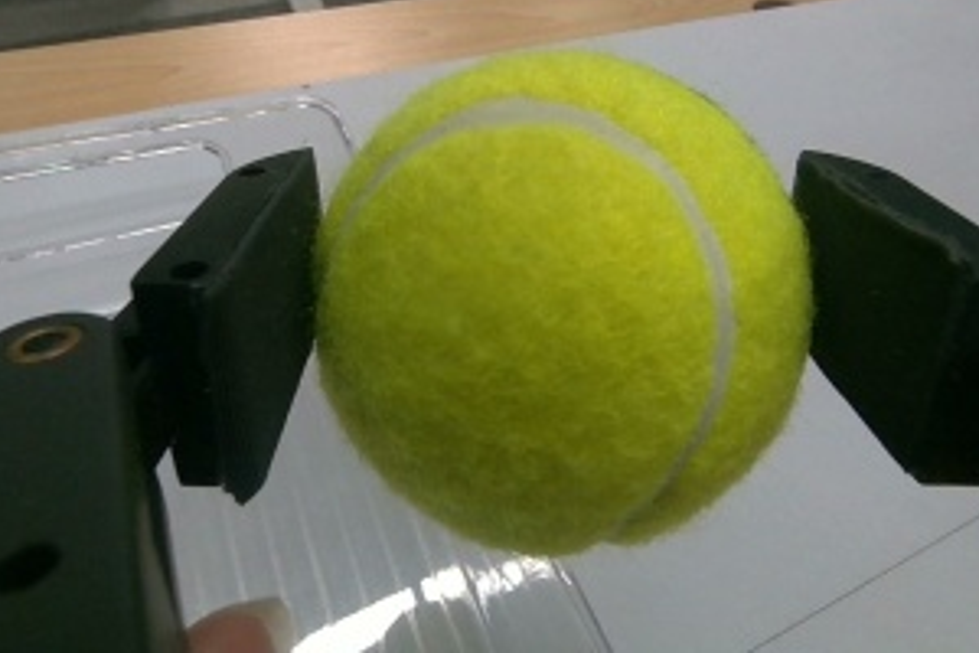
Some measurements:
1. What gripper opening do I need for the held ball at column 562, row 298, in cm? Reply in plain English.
Width-wise, the held ball at column 562, row 298 comes in at 6.6 cm.
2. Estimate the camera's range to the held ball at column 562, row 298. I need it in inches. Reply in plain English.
The camera sees the held ball at column 562, row 298 at a depth of 3.1 in.
